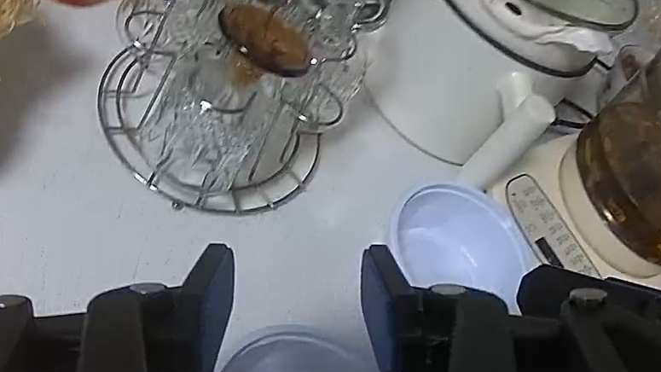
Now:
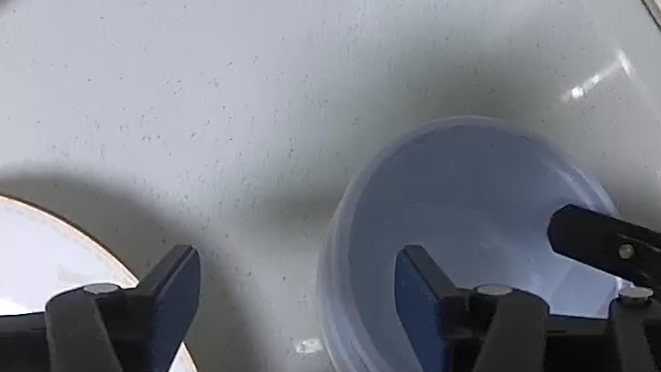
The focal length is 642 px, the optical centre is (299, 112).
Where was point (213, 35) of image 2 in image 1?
[137, 240]
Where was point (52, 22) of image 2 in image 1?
[20, 207]
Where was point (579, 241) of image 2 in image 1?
moved
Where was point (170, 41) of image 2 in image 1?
[104, 239]
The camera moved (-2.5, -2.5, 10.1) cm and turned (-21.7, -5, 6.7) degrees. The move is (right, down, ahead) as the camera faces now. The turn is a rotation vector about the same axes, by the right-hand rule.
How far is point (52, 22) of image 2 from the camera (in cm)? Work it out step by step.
In image 1: (20, 207)
Lens distortion: too large to triangulate
Depth ≈ 28.7 cm
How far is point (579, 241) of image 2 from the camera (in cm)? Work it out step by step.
In image 1: it moved, so can't triangulate
Depth ≈ 19.1 cm
